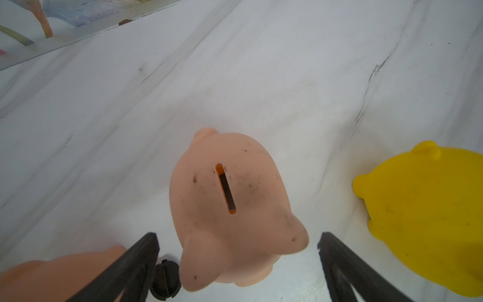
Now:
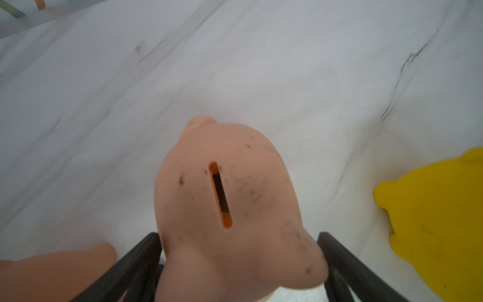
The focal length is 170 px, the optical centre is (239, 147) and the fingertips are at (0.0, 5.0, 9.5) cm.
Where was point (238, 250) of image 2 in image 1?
[240, 228]
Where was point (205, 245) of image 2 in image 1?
[214, 226]
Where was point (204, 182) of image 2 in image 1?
[213, 179]
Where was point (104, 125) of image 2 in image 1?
[113, 139]
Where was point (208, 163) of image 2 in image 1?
[215, 165]
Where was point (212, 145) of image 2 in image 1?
[217, 150]
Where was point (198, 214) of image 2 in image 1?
[207, 203]
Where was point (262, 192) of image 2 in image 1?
[258, 185]
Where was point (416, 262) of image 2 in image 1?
[386, 239]
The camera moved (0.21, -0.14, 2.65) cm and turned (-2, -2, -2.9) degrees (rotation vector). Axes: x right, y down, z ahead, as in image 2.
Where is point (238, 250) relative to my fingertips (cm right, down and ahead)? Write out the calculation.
In image 1: (240, 228)
Lens distortion: small
With the camera's turn undone = (240, 228) rotated by (2, 2, 2.9) degrees = (242, 221)
Disparity in y = 221 - 250 = -29 px
Pixels from centre = 221 - 147 = 74 px
Depth = (focal length * move down - pixels from centre * move ahead) / disparity = (170 * (-0.14) - 74 * 2.65) / (-29) = (-23.8 - 196.1) / (-29) = -219.9 / (-29) = 7.6 cm
Right of the camera: about -0.1 cm
Down from the camera: about 4.3 cm
From the fingertips = (right, down, depth) - fingertips = (-0.1, 4.3, 7.6) - (0.0, 5.0, 9.5) = (-0.1, -0.7, -1.9) cm
Between the fingers? maybe
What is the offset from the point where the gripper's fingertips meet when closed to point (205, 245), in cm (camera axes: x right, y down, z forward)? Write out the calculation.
In image 1: (214, 226)
Lens distortion: small
With the camera's turn undone = (214, 226) rotated by (2, 2, 2.9) degrees = (217, 217)
Disparity in y = 217 - 245 = -28 px
Pixels from centre = 217 - 147 = 70 px
Depth = (focal length * move down - pixels from centre * move ahead) / disparity = (170 * (-0.14) - 70 * 2.65) / (-28) = (-23.8 - 185.5) / (-28) = -209.3 / (-28) = 7.5 cm
Right of the camera: about -1.5 cm
Down from the camera: about 4.1 cm
From the fingertips = (right, down, depth) - fingertips = (-1.5, 4.1, 7.5) - (0.0, 5.0, 9.5) = (-1.5, -0.9, -2.0) cm
Between the fingers? maybe
